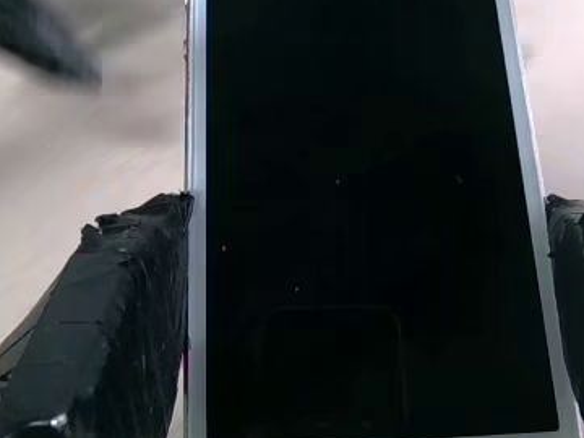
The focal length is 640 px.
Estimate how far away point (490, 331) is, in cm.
9.3
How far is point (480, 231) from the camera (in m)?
0.098
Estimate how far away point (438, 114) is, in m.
0.106
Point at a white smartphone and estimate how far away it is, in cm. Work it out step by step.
Pixel: (359, 190)
Edges: (193, 206), (542, 206)
Apparent size = 542 - 193 = 349 px
Real size ≈ 5.4 cm
Depth = focal length × real size / apparent size = 640 × 5.4 / 349 = 9.9 cm
